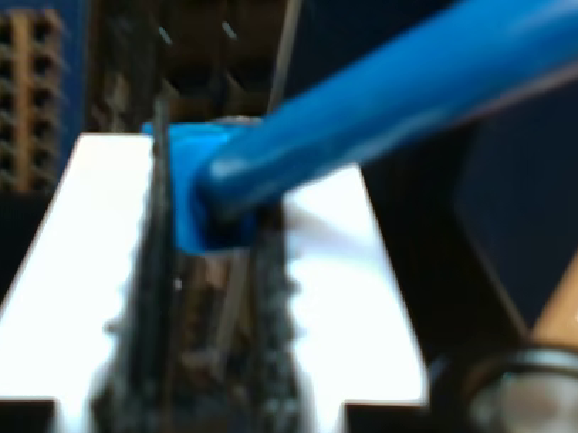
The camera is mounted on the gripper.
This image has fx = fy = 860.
**Question:** In this picture, how far from the camera is the surface at (526, 274)?
**Answer:** approximately 44.1cm

**Question:** In this picture, how far from the camera is the surface at (88, 119)?
**Answer:** approximately 33.5cm

**Question:** In this picture, how far from the camera is the surface at (270, 80)?
**Answer:** approximately 35.8cm

**Question:** In this picture, how far from the camera is the surface at (235, 70)?
**Answer:** approximately 34.6cm

**Question:** In this picture, how far from the camera is the surface at (247, 88)?
**Answer:** approximately 35.5cm

**Question:** In this picture, how far from the camera is the surface at (306, 209)?
**Answer:** approximately 9.2cm

